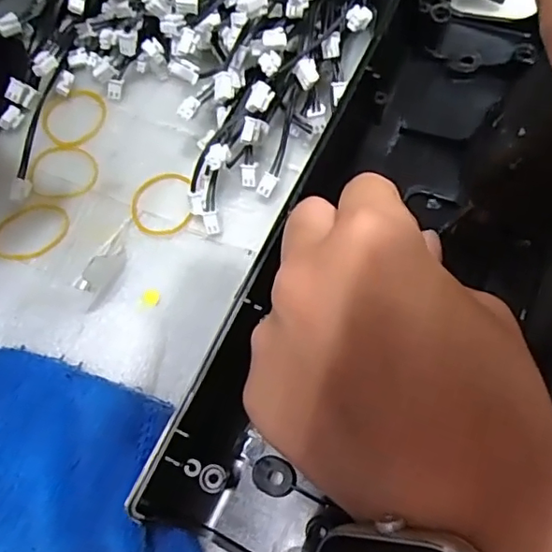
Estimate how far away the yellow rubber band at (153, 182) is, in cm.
24.3
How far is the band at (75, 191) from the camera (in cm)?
24.9
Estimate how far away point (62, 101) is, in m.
0.26
